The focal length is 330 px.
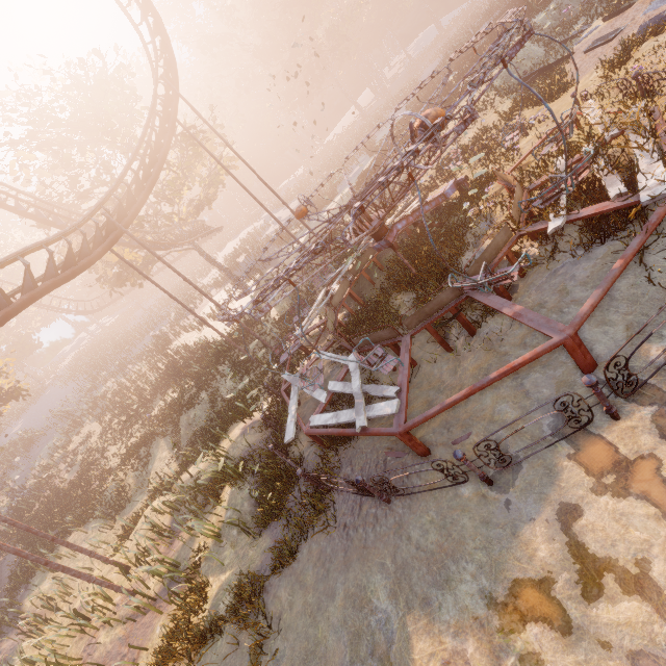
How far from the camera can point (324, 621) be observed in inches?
227

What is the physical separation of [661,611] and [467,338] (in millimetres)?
5543

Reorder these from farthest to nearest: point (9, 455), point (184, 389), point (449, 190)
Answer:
point (9, 455) → point (184, 389) → point (449, 190)

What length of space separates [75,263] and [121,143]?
57.8 ft

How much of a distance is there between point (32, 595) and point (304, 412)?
16471mm

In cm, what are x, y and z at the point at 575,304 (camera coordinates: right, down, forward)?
(453, -53, 621)

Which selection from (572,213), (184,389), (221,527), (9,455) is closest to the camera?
(572,213)

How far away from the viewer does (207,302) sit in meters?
36.8

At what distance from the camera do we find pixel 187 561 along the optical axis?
10445 mm

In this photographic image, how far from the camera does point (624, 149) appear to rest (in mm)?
7508

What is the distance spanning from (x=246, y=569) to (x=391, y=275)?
9850 mm

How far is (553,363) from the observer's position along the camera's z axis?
586 centimetres

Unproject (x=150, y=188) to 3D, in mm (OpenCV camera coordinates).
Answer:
(-8741, -6898, 15938)

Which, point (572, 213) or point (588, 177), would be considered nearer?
point (572, 213)

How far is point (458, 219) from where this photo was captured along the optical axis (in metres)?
11.6

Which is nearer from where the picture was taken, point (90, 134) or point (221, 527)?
point (221, 527)

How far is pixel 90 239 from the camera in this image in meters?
14.8

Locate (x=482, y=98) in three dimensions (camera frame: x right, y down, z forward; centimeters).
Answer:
(806, -1266, 1797)

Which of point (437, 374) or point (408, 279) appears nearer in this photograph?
point (437, 374)

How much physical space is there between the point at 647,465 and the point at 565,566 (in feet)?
5.24

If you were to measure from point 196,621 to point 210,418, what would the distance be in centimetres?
1084

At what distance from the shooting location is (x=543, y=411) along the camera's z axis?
5.45 meters

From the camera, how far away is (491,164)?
12.7 m
